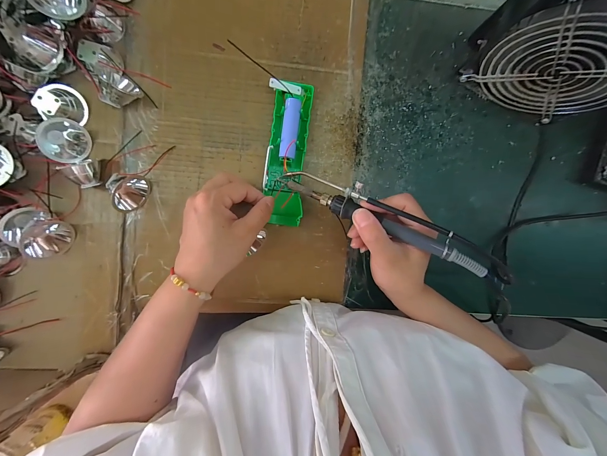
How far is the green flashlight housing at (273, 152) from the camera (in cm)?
29.0
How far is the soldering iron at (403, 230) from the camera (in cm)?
24.3
